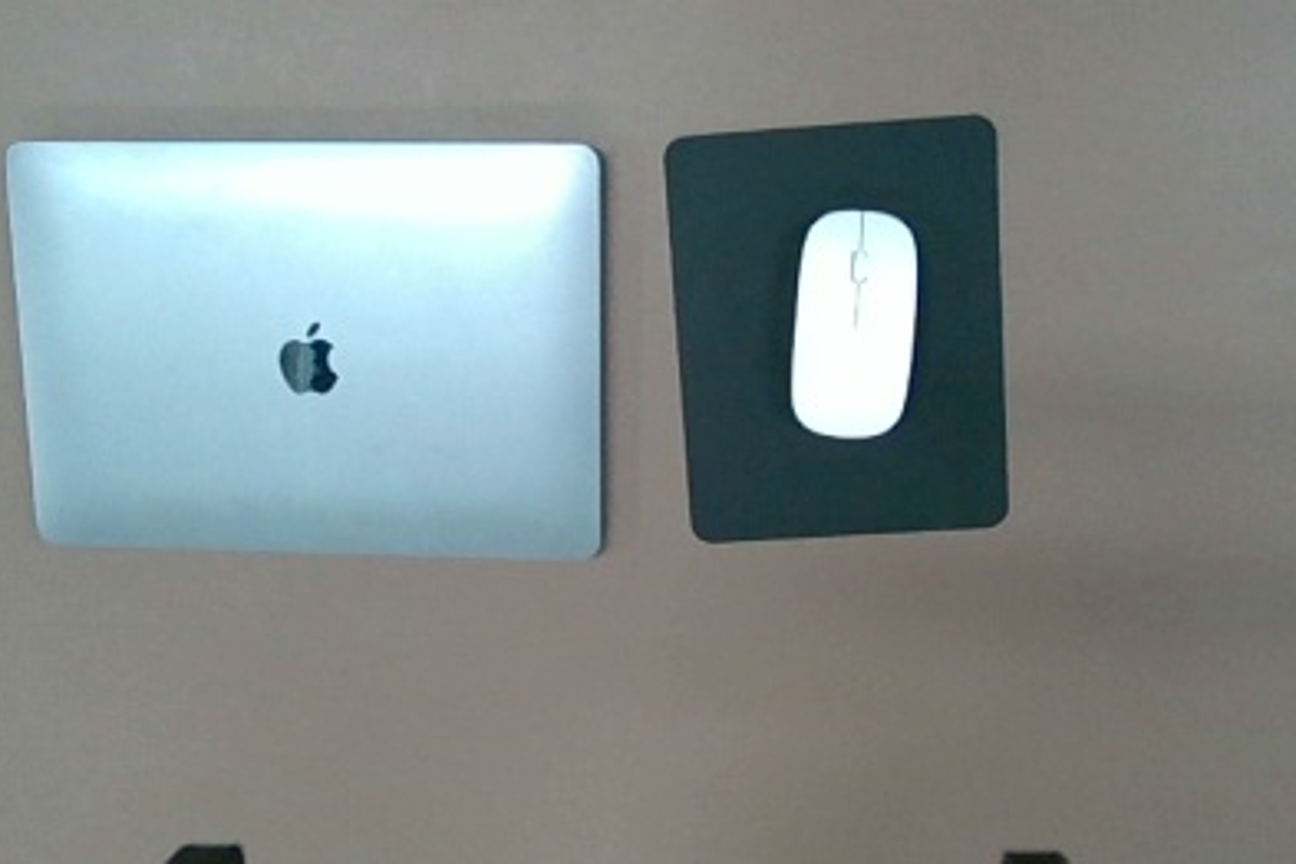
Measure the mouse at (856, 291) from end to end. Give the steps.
Real size: about 11.2 cm
Edges: (847, 438), (861, 211)
Size in the image = sqrt((861 - 847)^2 + (438 - 211)^2) = 227 px
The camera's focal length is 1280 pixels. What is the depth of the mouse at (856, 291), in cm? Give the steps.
Distance from the camera = focal length * real size / size in the image = 1280 * 11.2 / 227 = 63.2 cm
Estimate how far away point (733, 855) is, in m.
0.704
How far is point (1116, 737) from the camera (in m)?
0.682
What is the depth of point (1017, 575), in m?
0.669
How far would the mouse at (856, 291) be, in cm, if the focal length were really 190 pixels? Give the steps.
Distance from the camera = focal length * real size / size in the image = 190 * 11.2 / 227 = 9.4 cm
